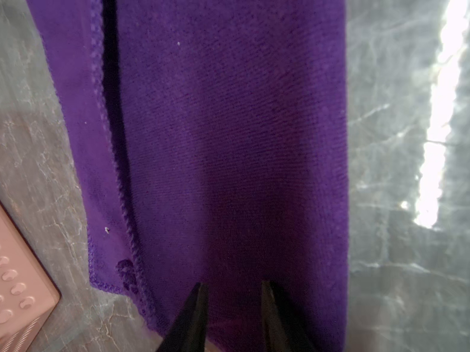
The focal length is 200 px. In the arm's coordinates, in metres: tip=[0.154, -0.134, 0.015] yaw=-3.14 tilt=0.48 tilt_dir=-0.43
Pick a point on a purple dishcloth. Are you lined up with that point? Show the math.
Purple dishcloth: at (202, 92)
Where the gripper would land: (238, 285)
Offset right in the picture ≈ -0.017 m
Offset up in the picture ≈ 0.083 m
Picture right, in the arm's axes = (cos(yaw), sin(yaw)) = (cos(-3.14), sin(-3.14)) = (-1.000, -0.002)
Picture up, in the arm's axes = (-sin(yaw), cos(yaw)) = (0.002, -1.000)
Move = offset right × picture right + offset up × picture up = -0.017 × (-1.000, -0.002) + 0.083 × (0.002, -1.000) = (0.017, -0.083) m
New position = tip + move = (0.154, -0.134) + (0.017, -0.083) = (0.171, -0.217) m
Length of the move = √(0.017² + (-0.083)²) = 0.085 m
Lined up (within 0.02 m)? 0.085 ≥ 0.02, so no
